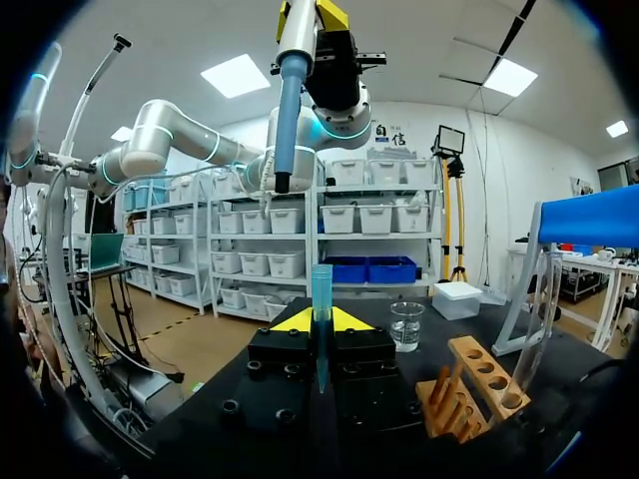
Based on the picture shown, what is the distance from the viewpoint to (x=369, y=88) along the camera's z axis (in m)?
1.994

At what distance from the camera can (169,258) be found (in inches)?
94.72

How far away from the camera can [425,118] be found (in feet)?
6.982

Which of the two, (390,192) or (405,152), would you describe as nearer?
(390,192)

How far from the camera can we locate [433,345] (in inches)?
12.72

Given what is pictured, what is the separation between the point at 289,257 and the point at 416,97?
241.1 centimetres

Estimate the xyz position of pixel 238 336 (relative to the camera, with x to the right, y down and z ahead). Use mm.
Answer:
(-803, 975, 1688)

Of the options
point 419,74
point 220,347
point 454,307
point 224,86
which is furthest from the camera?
point 224,86

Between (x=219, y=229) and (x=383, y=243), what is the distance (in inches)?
80.32

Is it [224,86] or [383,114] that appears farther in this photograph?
[383,114]

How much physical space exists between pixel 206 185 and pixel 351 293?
2.081 m

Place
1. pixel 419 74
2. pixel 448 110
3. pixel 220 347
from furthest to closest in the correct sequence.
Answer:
pixel 448 110 > pixel 419 74 > pixel 220 347

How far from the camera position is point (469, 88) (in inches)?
61.54

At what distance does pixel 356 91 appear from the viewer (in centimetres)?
23.2

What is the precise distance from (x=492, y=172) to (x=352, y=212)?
78.86 inches

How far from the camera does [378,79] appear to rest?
180.7cm

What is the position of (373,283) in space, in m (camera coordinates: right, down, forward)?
(0.417, 0.423, 1.681)

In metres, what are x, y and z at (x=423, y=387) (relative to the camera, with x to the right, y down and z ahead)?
(0.133, 0.206, 0.200)

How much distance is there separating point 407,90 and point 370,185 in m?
1.415

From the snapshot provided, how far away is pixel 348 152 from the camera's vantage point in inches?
91.41

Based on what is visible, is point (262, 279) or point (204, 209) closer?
point (262, 279)

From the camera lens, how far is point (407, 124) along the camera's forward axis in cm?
217.9

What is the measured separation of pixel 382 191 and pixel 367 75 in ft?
4.310
